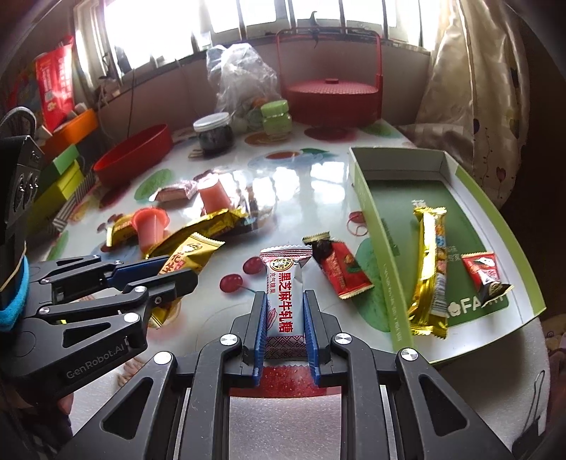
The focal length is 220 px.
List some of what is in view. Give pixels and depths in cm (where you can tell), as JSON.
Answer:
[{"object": "small red packet", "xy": [485, 276]}, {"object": "white sesame nougat packet", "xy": [285, 287], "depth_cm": 11.3}, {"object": "long gold bar", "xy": [430, 269], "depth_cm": 13.2}, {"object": "open green box", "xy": [386, 248], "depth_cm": 14.4}]

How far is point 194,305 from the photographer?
0.553ft

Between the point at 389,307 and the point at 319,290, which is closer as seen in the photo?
the point at 389,307

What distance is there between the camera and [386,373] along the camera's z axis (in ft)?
0.201

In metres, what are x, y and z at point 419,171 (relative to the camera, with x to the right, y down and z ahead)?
(0.188, -0.095, 0.245)

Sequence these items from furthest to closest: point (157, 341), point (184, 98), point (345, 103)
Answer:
point (184, 98) > point (345, 103) > point (157, 341)

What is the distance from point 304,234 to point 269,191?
0.274 ft

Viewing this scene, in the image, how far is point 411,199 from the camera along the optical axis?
21.4 cm

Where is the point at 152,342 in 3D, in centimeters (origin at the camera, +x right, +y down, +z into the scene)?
(-11.1, 8.7, 14.7)

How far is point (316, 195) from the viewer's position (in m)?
0.240

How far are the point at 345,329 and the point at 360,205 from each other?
13.3 cm

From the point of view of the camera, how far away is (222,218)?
206 millimetres

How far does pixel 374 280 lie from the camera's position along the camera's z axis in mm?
163

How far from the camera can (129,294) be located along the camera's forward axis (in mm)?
91

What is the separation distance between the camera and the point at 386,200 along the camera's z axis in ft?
0.716

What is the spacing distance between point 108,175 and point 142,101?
1.067ft

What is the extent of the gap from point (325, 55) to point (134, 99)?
57.8cm

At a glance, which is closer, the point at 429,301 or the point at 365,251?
the point at 429,301
